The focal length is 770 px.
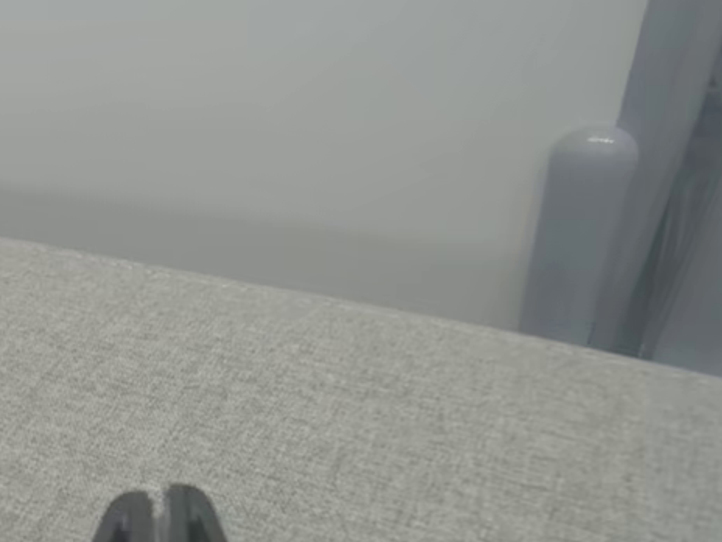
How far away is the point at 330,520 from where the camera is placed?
0.156 m

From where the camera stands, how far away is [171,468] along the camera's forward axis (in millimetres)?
173

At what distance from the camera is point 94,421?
188 millimetres

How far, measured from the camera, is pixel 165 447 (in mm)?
177
